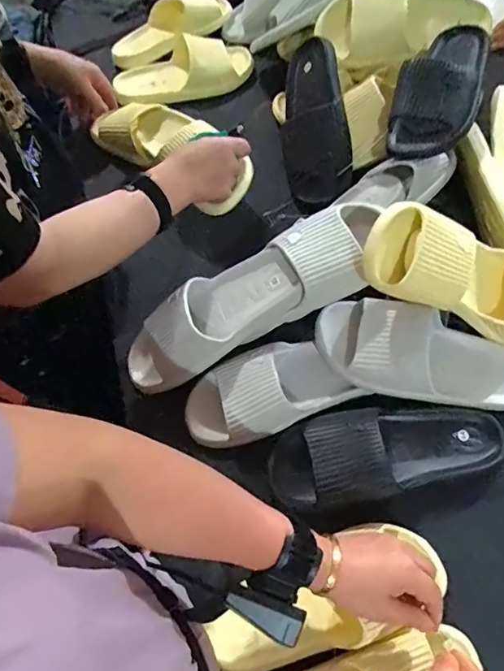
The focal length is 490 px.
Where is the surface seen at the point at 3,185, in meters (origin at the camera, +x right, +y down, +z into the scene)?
(-0.219, -0.131, 0.440)

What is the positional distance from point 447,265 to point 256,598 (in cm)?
37.9

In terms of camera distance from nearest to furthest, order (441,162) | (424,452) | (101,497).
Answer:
(101,497), (424,452), (441,162)

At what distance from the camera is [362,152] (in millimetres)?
735

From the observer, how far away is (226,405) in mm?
567

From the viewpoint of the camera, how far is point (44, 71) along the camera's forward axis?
772 mm

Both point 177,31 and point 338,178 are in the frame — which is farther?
point 177,31

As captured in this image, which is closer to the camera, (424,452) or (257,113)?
(424,452)

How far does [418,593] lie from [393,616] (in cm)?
2.9

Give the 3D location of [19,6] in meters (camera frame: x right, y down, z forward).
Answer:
(-0.534, -0.756, 1.169)

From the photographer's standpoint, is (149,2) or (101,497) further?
(149,2)

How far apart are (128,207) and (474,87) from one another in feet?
1.591

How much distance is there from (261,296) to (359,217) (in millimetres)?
152

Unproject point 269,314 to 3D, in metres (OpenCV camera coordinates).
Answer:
(0.021, -0.023, 0.577)

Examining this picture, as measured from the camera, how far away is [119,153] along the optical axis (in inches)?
33.12

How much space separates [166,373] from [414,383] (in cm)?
30.0

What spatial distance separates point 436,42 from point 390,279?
1.473 ft

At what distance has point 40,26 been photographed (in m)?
1.294

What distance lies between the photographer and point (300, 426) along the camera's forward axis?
22.78 inches

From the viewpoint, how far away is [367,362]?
564 millimetres

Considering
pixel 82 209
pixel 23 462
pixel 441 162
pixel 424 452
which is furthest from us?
pixel 441 162

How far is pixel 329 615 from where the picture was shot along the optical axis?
48.1 centimetres

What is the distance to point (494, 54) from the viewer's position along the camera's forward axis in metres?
0.927
